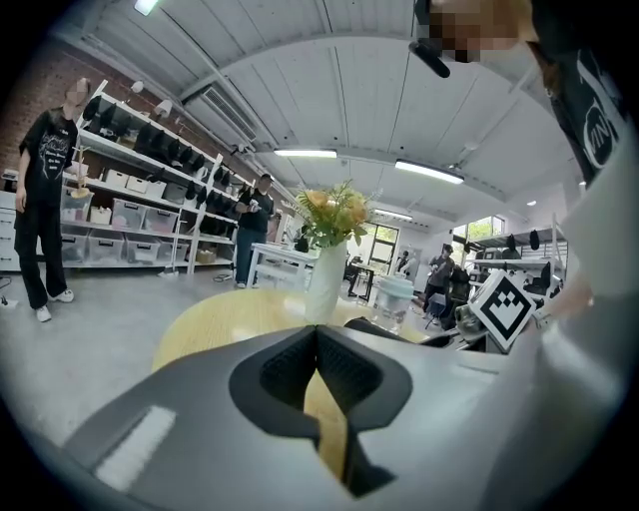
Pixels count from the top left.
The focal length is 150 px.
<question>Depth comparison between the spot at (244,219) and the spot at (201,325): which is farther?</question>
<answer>the spot at (244,219)</answer>
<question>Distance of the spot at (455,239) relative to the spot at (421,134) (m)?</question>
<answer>about 5.14 m</answer>
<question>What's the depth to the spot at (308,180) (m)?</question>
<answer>about 4.66 m</answer>
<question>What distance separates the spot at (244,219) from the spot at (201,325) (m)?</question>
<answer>about 2.17 m</answer>
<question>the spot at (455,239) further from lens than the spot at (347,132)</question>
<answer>yep</answer>
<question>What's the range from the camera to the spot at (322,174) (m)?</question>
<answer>about 4.03 m</answer>
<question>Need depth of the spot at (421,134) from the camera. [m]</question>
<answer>about 1.69 m</answer>
